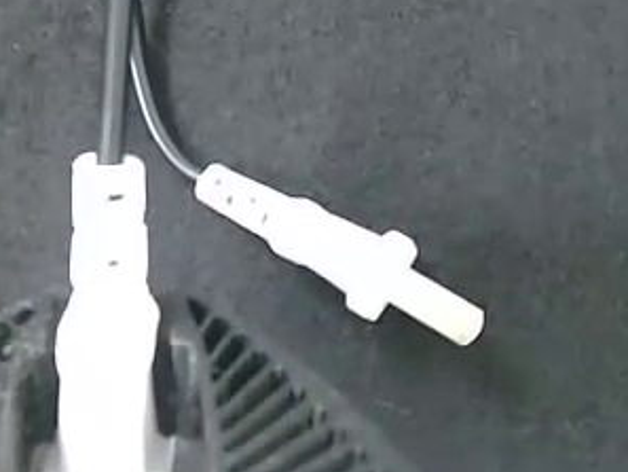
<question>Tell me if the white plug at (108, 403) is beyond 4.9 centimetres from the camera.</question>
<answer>Yep</answer>
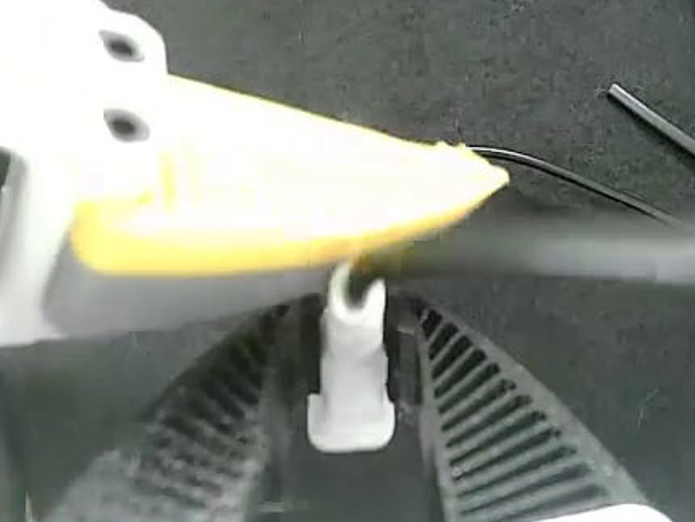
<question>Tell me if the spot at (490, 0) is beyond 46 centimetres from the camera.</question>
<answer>Nope</answer>
